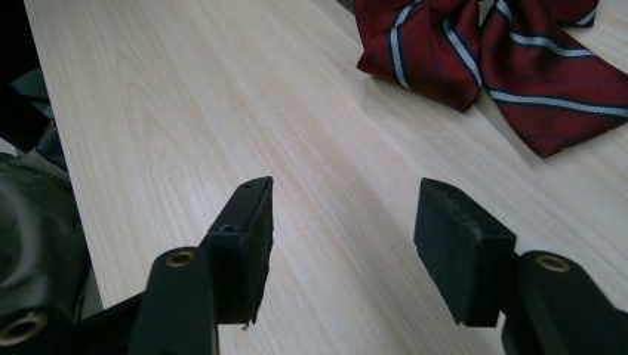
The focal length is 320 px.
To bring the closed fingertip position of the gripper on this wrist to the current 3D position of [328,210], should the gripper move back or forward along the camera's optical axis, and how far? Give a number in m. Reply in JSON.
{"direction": "forward", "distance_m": 0.060}

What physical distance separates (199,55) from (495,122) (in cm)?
20.4

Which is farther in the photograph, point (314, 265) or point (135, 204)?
point (135, 204)

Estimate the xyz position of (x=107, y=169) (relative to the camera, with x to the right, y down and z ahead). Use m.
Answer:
(-0.143, -0.006, 0.222)

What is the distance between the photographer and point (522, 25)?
0.16 metres

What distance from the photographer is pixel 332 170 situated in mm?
180

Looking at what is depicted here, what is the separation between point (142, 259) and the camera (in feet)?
0.62

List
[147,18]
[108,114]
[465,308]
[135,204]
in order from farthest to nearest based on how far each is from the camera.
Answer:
[147,18], [108,114], [135,204], [465,308]

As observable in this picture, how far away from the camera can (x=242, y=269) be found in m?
0.07

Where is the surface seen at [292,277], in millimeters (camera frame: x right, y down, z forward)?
(-10, 51, 164)

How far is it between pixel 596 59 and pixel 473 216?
0.499 feet

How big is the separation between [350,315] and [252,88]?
153mm

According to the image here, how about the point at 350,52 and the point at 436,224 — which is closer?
the point at 436,224

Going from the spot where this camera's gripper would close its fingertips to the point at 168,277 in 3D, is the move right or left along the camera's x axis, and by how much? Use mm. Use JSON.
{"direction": "left", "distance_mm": 38}

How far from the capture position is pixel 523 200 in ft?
0.49

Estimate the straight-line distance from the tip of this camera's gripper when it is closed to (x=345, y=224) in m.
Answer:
0.06

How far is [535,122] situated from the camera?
15.2 cm

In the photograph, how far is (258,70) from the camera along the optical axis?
0.22 meters

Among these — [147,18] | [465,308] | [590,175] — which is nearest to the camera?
[465,308]

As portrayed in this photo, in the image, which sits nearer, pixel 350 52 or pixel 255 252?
pixel 255 252

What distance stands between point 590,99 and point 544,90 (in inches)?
0.75

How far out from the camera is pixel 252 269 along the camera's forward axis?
0.08 m

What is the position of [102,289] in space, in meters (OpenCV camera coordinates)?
(-0.124, 0.066, 0.189)

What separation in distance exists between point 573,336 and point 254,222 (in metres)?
0.07

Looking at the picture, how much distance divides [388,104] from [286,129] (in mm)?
62

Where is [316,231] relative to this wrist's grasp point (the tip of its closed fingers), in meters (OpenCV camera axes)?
(-0.007, 0.020, 0.058)

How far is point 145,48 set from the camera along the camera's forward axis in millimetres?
259
